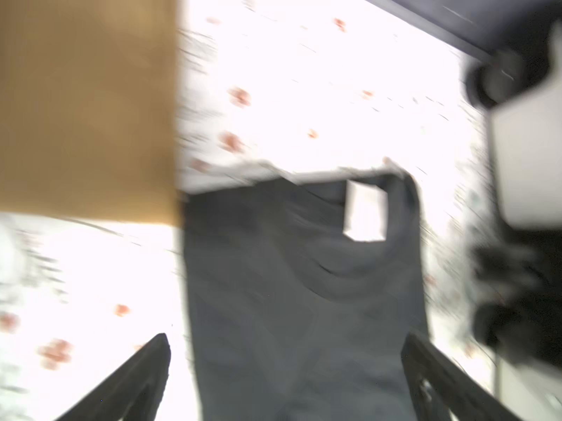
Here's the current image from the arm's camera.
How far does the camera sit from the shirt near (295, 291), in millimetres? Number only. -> 187
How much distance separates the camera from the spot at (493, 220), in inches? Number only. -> 13.2
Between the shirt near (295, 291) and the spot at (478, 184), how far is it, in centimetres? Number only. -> 31.9
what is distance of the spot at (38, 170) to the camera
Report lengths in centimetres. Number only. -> 13.8
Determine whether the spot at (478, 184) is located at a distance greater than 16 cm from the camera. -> yep
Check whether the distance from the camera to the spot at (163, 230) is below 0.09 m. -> nope
